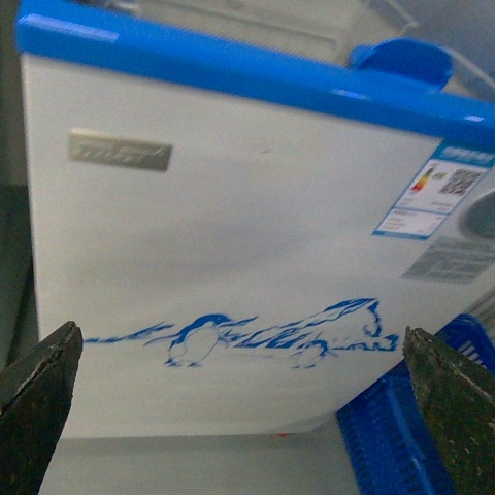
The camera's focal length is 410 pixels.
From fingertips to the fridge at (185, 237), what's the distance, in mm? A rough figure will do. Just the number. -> 261
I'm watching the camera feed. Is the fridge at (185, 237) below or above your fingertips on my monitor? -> above
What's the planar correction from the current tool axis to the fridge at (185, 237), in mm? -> 24 to the left; 99 down
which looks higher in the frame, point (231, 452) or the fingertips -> the fingertips
